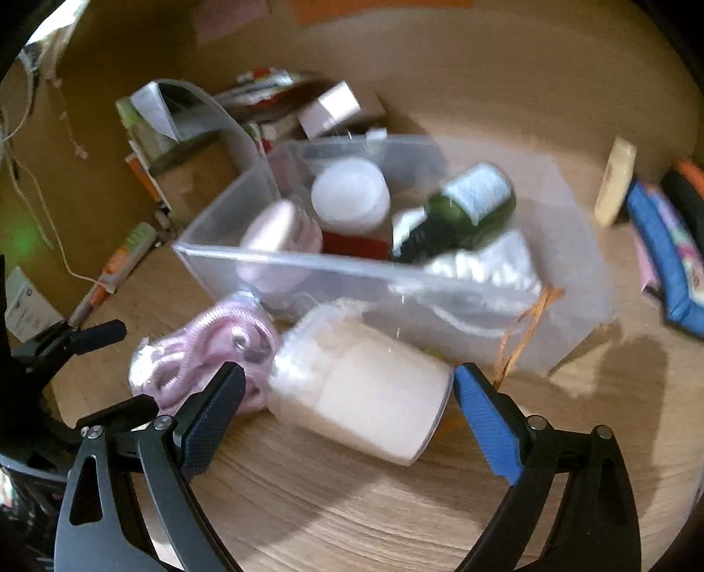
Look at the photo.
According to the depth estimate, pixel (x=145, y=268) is 29.8 cm from the camera.
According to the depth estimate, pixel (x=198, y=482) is 12.5 cm from the camera.
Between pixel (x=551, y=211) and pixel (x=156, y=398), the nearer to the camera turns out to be pixel (x=156, y=398).
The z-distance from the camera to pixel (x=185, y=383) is 13.8 cm.
